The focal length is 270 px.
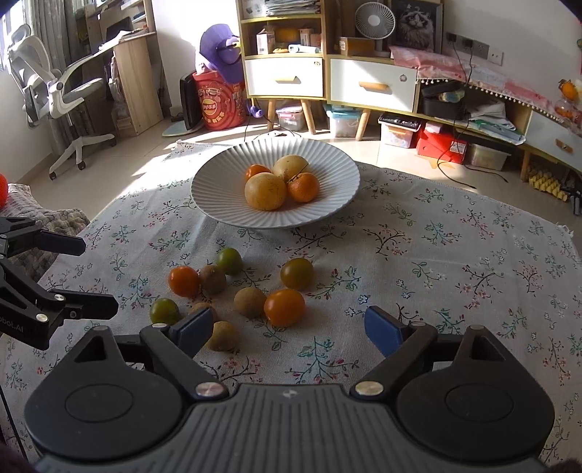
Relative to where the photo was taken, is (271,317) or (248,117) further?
(248,117)

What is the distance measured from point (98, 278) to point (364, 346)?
293 millimetres

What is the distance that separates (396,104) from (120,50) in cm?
157.3

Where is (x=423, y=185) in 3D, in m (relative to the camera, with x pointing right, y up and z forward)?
(0.195, 0.090, 0.349)

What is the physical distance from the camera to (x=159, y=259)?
0.276 metres

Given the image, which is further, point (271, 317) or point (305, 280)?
point (305, 280)

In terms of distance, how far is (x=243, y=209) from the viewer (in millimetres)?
305

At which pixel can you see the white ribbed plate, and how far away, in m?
[222,197], 0.314 m

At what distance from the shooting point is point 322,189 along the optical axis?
1.058 feet

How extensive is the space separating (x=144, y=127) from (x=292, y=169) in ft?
5.559

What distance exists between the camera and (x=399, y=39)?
0.867m

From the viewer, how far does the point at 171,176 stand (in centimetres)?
39.9

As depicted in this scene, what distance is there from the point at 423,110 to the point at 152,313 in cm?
113.0

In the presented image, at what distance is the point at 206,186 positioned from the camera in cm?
31.8

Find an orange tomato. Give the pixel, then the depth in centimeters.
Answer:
(284, 307), 20.8 centimeters

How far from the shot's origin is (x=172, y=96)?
150.7cm

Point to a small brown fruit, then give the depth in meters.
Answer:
[223, 337], 0.197 meters

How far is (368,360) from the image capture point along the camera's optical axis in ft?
0.622

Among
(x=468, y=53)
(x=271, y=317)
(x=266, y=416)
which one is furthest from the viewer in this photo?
(x=468, y=53)

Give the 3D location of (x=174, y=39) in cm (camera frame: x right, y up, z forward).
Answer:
(-70.4, 127.3, 118.5)
